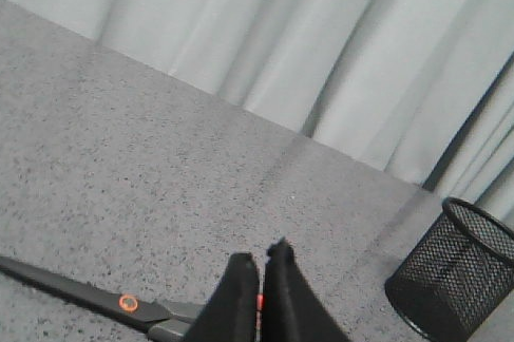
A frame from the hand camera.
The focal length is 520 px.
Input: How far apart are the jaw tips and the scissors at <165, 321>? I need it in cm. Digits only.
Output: 19.7
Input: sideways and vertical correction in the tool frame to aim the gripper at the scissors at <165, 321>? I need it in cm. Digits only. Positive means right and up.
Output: [-5.3, -12.5]
